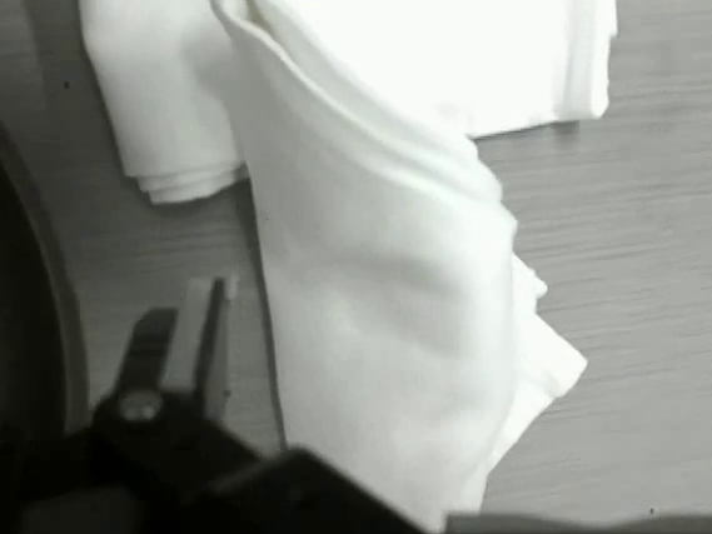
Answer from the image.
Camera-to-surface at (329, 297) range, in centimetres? 32.0 centimetres
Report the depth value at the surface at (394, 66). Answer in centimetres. 33.3 centimetres
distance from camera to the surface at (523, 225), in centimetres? 37.3 centimetres
